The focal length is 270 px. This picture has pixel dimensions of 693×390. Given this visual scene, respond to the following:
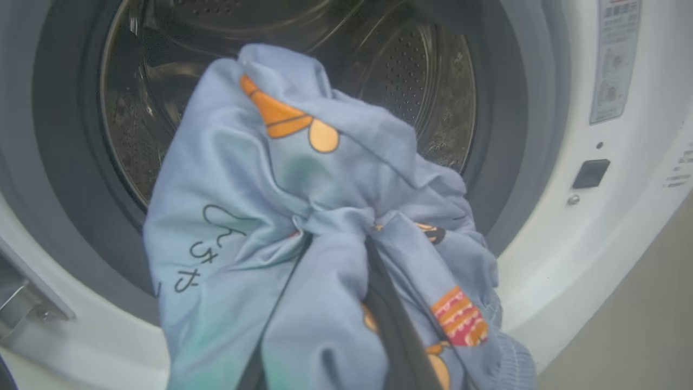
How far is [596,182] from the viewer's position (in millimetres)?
160

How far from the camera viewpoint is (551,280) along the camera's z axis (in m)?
0.211

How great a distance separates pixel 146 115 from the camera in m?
0.345

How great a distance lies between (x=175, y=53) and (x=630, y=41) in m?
0.433

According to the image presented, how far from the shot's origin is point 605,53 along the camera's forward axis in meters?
0.115

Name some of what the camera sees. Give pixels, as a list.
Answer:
- blue clothes [303, 216]

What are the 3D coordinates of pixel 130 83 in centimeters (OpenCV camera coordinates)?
(-26.0, -13.0, 31.4)

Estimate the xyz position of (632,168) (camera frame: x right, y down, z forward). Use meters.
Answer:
(0.179, -0.013, 0.156)

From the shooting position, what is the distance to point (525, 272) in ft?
0.677

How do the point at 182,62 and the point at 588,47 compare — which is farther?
the point at 182,62

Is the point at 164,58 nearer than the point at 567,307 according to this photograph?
No

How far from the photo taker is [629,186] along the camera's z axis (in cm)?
16.2

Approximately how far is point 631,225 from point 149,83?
20.12 inches

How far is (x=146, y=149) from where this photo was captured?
0.336 meters

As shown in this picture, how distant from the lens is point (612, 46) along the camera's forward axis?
11.4 centimetres

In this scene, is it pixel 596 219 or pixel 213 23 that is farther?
pixel 213 23

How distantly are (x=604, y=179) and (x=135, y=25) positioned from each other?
0.468 m

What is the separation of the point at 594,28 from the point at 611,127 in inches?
2.33
